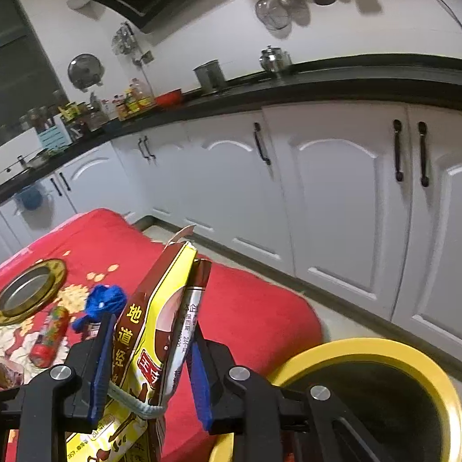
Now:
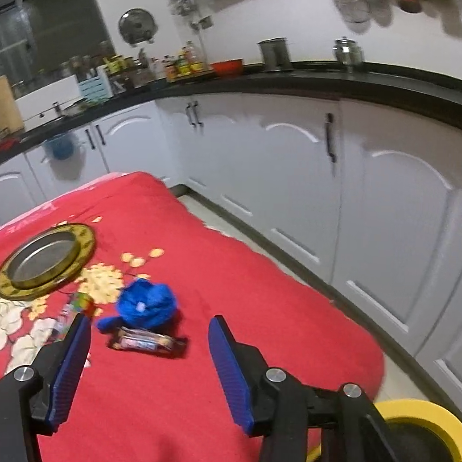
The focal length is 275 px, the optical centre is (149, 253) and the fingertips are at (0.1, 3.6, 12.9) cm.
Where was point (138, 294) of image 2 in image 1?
[99, 297]
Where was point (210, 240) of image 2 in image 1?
[156, 249]
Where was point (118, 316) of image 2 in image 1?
[85, 315]
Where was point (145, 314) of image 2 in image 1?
[104, 308]
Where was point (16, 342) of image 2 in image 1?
[12, 354]
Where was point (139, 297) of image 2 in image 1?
[99, 299]
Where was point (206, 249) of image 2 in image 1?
[152, 257]
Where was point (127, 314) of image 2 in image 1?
[91, 312]
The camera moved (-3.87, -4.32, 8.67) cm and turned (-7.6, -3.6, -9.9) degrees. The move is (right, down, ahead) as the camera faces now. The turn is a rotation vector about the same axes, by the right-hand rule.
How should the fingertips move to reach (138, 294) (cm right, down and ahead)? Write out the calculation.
In image 1: (99, 297)
Lens distortion: small
Corrected for the turn = (99, 297) rotated by (7.6, 3.6, 9.9) degrees = (113, 253)
Shift in y = 253 - 294 = -41 px
Pixels from centre = 253 - 253 = 0 px
Depth = (focal length * move down - pixels from centre * move ahead) / shift = (275 * (-4.32) - 0 * 8.67) / (-41) = (-1188 - 0) / (-41) = -1188 / (-41) = 29.0 cm
Right of the camera = (x - centre x) * depth / focal length = (138 - 149) * 29.0 / 275 = -1.2 cm
Down from the camera = (y - centre y) * depth / focal length = (294 - 253) * 29.0 / 275 = 4.3 cm
From the fingertips = (right, down, depth) - fingertips = (-1.2, 4.3, 29.0) - (0.1, 3.6, 12.9) = (-1.3, 0.7, 16.1) cm
Between the fingers? no
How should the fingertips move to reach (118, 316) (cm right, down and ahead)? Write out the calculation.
In image 1: (85, 315)
Lens distortion: small
Corrected for the turn = (85, 315) rotated by (7.6, 3.6, 9.9) degrees = (98, 267)
Shift in y = 267 - 316 = -49 px
Pixels from centre = 267 - 253 = 14 px
Depth = (focal length * move down - pixels from centre * move ahead) / shift = (275 * (-4.32) - 14 * 8.67) / (-49) = (-1188 - 121.38) / (-49) = -1309.38 / (-49) = 26.7 cm
Right of the camera = (x - centre x) * depth / focal length = (118 - 149) * 26.7 / 275 = -3.0 cm
Down from the camera = (y - centre y) * depth / focal length = (316 - 253) * 26.7 / 275 = 6.1 cm
From the fingertips = (right, down, depth) - fingertips = (-3.0, 6.1, 26.7) - (0.1, 3.6, 12.9) = (-3.1, 2.5, 13.8) cm
Between the fingers? no
